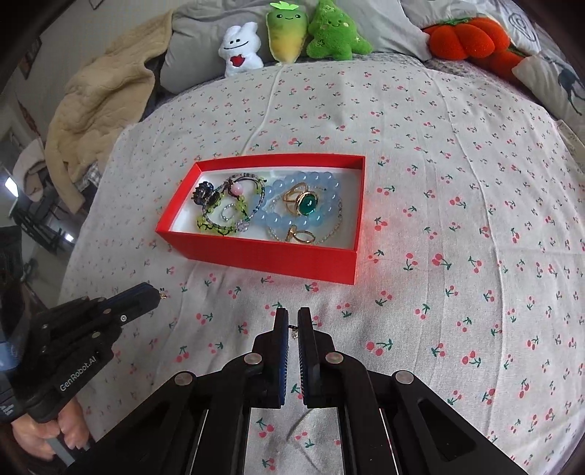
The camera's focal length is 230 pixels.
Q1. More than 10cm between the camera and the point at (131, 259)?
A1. Yes

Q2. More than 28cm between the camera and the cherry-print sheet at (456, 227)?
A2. No

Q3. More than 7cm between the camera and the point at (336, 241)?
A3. Yes

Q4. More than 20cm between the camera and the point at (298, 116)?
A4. Yes

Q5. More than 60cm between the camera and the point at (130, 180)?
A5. No

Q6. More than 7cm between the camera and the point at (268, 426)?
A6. Yes

